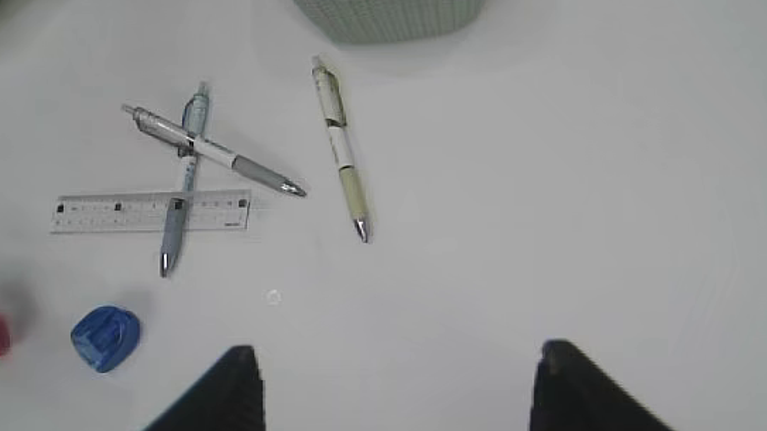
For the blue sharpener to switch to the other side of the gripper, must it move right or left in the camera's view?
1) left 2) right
2) right
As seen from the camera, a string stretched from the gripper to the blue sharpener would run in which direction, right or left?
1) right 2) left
2) left
